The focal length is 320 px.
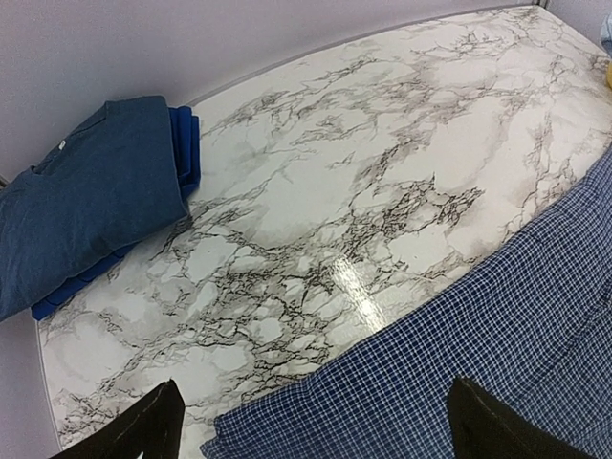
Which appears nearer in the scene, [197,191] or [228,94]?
[197,191]

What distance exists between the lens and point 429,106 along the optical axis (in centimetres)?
36.5

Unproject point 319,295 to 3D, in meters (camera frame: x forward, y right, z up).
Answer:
(0.282, 0.007, -0.052)

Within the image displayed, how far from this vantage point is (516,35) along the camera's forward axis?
43.2 centimetres

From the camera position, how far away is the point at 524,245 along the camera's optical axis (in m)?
0.24

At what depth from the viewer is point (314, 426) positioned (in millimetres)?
209

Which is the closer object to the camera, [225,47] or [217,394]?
[217,394]

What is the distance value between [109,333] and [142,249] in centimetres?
10.1

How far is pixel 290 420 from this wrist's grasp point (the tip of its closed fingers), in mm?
148

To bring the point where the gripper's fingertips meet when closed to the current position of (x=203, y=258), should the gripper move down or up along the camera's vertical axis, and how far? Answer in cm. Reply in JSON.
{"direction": "up", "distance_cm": 3.0}

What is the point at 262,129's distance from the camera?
378 mm

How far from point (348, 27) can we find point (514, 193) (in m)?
0.37

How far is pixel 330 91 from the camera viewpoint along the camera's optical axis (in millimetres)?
395

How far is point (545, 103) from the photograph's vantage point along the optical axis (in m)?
0.35

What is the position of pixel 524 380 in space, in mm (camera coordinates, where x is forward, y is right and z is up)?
(209, 176, -119)

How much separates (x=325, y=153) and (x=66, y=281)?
1.068 feet

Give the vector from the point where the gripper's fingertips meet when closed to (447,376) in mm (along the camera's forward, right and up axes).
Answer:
(124, 102, -54)

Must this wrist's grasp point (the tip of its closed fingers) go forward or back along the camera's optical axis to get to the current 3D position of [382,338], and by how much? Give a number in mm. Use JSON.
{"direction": "forward", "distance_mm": 141}

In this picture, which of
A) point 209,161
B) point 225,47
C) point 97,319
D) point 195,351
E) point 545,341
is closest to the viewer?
point 545,341

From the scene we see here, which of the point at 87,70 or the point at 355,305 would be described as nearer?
the point at 355,305

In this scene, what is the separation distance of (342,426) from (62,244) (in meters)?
0.32

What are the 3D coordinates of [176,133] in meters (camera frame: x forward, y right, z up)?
(0.372, -0.172, 0.130)

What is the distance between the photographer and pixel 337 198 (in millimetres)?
322

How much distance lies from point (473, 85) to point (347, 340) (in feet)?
1.22

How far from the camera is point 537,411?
194mm

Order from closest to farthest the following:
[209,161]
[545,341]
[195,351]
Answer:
[545,341]
[195,351]
[209,161]

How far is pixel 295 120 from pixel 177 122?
158 millimetres
